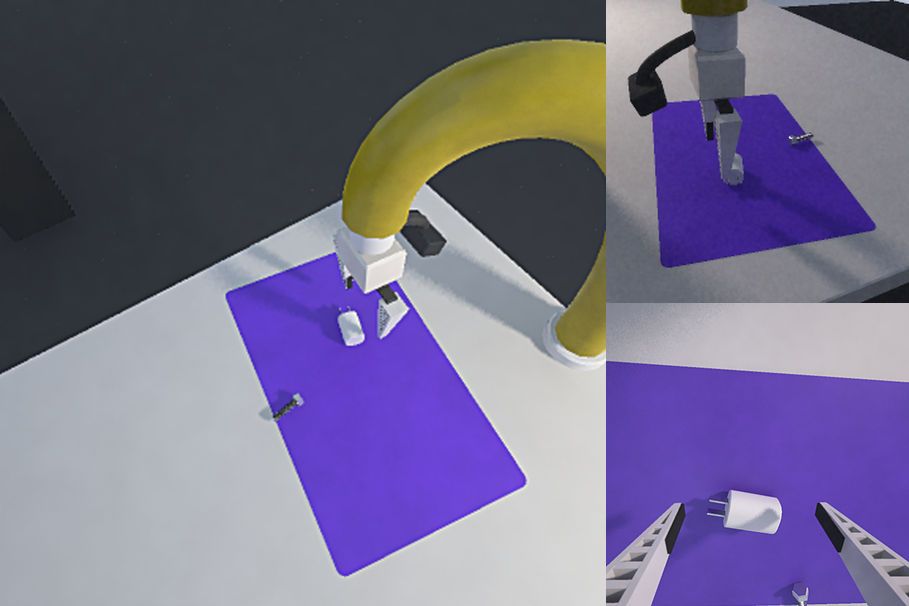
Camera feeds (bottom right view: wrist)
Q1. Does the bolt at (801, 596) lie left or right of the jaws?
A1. Right for the bolt at (801, 596).

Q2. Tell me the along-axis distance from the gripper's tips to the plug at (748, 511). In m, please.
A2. The plug at (748, 511) is 0.015 meters ahead.

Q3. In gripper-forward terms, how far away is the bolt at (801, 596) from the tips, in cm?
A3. 2.6 centimeters in the pointing direction.

